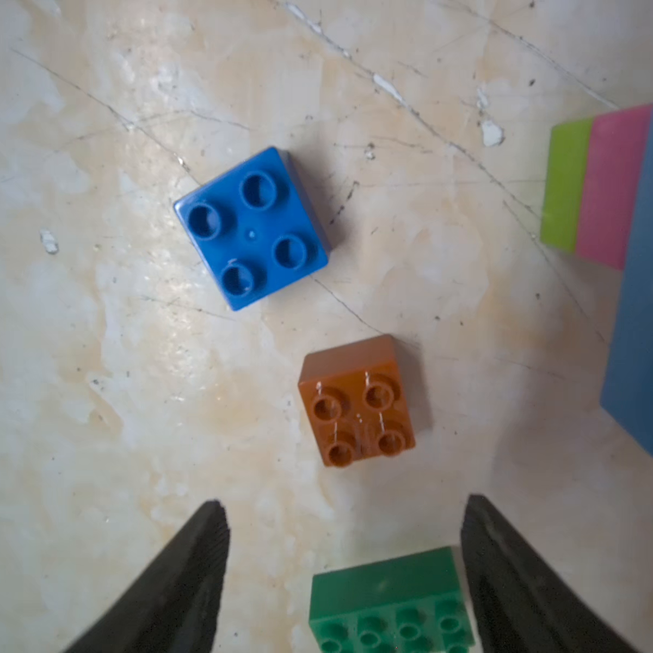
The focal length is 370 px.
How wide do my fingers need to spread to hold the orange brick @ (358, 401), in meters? That'd be about 0.03m.
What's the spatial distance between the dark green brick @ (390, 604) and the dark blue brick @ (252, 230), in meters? roughly 0.14m
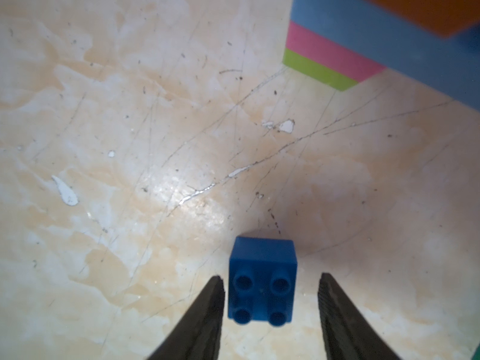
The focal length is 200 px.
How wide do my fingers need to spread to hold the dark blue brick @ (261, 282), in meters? That'd be about 0.03m.
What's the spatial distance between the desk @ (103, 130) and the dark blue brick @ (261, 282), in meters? roughly 0.10m
